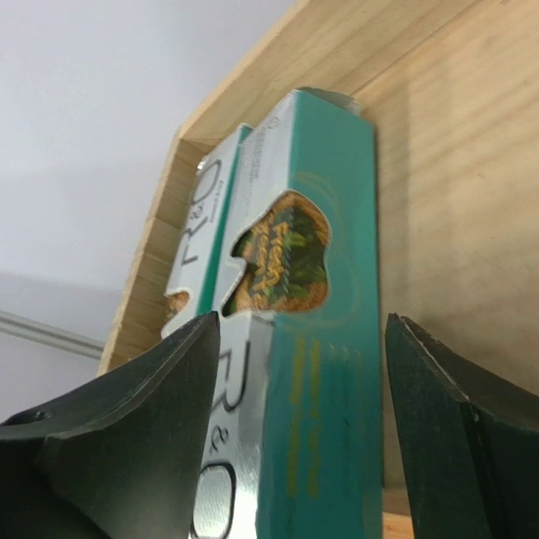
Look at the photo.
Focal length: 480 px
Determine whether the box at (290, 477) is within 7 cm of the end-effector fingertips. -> yes
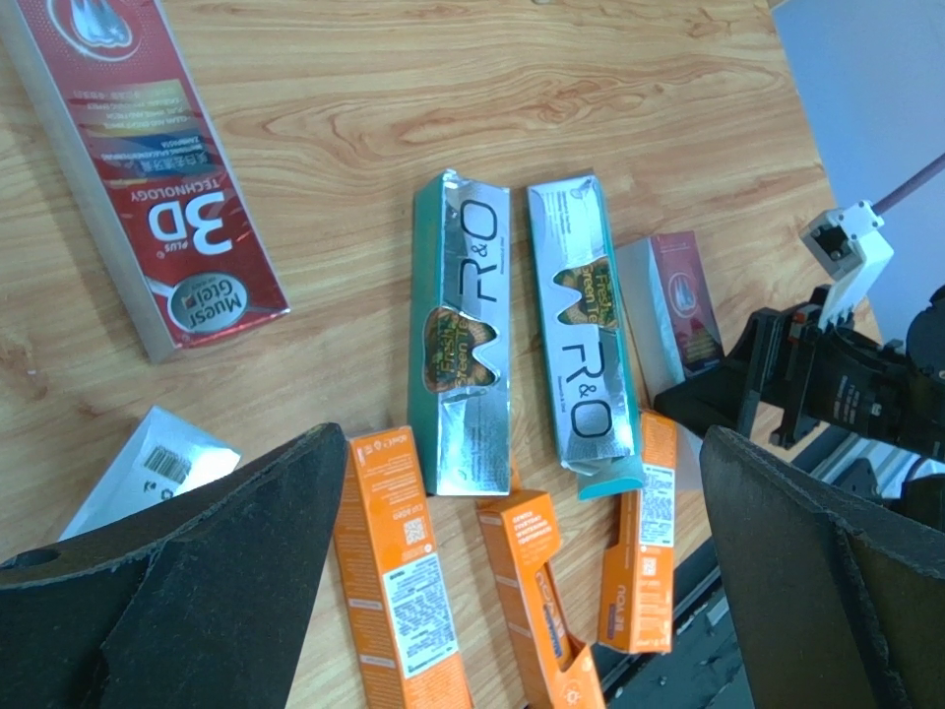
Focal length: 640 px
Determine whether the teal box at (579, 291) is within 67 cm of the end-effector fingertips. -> yes
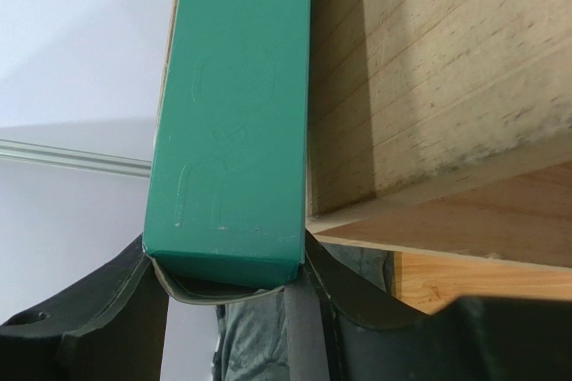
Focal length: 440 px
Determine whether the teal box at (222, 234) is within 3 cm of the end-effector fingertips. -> no
